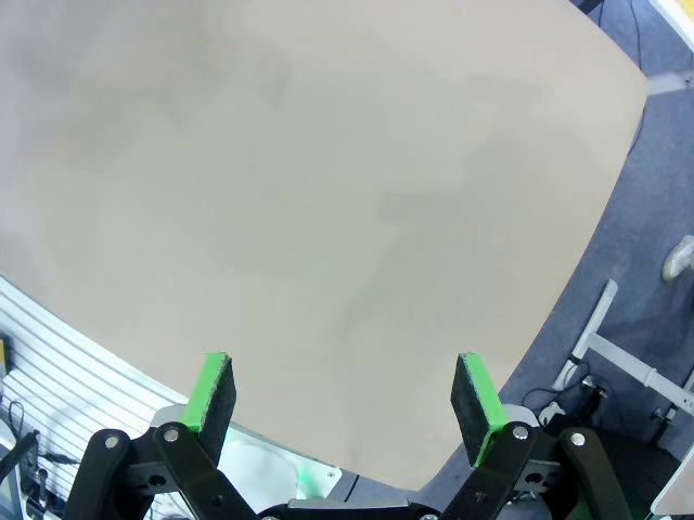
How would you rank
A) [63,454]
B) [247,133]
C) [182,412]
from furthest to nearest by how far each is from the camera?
1. [63,454]
2. [247,133]
3. [182,412]

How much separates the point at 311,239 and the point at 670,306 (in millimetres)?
1697

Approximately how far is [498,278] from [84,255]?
1.381ft

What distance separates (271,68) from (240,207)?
0.132 meters

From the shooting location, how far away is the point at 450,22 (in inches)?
12.74

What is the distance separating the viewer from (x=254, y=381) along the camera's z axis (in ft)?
1.223

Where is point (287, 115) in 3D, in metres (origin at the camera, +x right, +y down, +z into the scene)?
(-0.053, -0.137, 0.331)

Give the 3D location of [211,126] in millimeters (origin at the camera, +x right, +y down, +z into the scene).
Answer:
(-123, -129, 327)

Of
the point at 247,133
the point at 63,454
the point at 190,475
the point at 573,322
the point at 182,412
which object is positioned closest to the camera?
the point at 190,475

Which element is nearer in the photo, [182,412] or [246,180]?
[182,412]

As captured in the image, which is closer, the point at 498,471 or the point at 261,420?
the point at 498,471

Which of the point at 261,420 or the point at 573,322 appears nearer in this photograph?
the point at 261,420

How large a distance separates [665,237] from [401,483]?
1.484 m

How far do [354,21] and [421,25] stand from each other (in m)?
0.065

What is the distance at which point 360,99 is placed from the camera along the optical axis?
1.093 ft

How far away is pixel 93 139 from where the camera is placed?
12.52 inches

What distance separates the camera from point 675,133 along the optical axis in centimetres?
111.4

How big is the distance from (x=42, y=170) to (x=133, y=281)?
16.5 cm

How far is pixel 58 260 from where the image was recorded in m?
0.336

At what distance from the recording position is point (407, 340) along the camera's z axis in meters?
0.377

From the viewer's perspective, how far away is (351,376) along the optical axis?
0.379 metres

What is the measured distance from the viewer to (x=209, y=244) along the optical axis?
1.136 ft

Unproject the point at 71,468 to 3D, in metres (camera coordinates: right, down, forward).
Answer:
(-0.500, 0.363, 0.516)
